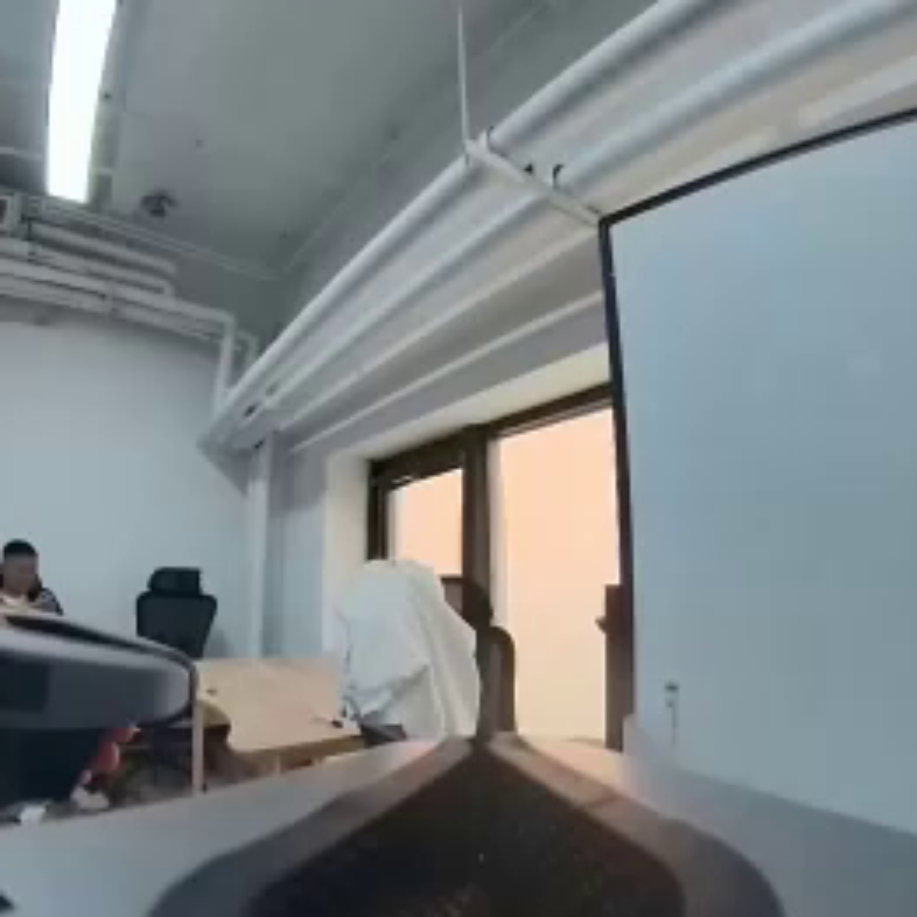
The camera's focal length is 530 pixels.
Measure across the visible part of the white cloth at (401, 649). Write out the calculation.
True size ≈ 33.1 cm
Edge pixels: (341, 649), (474, 649)
Size in pixels = 474 − 341 = 133 px
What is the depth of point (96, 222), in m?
2.39
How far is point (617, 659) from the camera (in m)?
0.70
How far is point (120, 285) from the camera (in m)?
2.61
